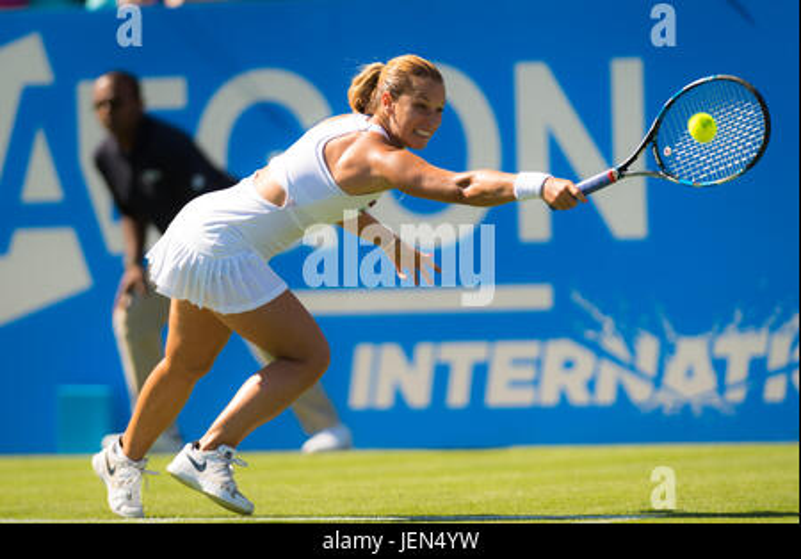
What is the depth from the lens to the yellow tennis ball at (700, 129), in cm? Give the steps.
Opposite edges: (702, 111), (702, 144)
True size across the view ≈ 9.7 cm
Size in pixels = 144 - 111 = 33 px
Focal length ≈ 2720 px
Distance from the camera = focal length · true size / size in pixels = 2720 · 9.7 / 33 = 799.5 cm
